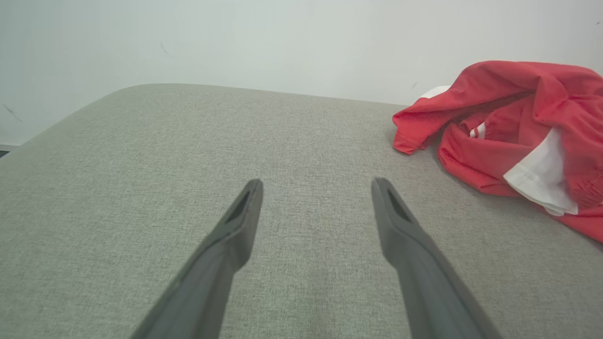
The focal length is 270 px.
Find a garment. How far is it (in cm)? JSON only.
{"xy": [538, 140], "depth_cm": 22.2}
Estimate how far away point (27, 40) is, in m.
0.59
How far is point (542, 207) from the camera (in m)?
0.26
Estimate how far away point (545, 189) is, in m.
0.23
